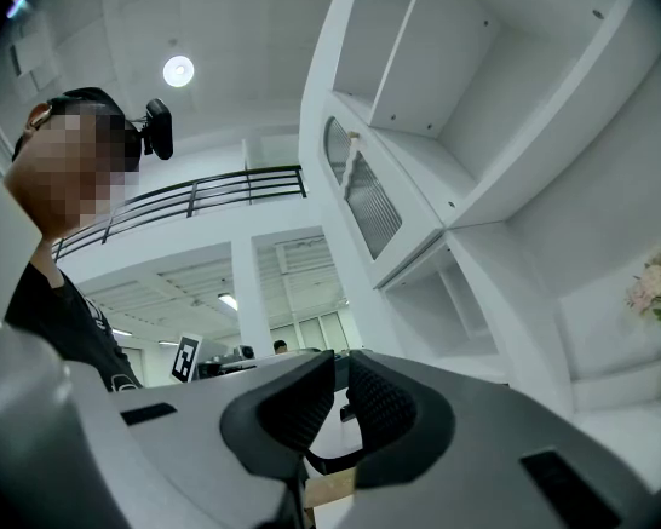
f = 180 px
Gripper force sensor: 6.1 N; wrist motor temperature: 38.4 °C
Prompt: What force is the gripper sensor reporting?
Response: 6.1 N

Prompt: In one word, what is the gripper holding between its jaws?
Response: Nothing

Prompt: How far off is pixel <441, 217> from whoever took this picture?
Response: approx. 26.6cm

Prompt: Figure out whether pixel <438, 226> or the door at <368, 203> is nearer the camera.
Response: pixel <438, 226>

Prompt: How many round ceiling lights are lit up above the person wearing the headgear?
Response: Just one

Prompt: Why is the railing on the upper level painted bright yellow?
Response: The railing is actually black, not yellow.

Prompt: At what distance from the camera does pixel <390, 265> appear?
Response: approx. 41.0cm

Prompt: What's the as-the-crow-flies distance from pixel <412, 253> to the door at <368, 203>?
Response: approx. 19.8cm

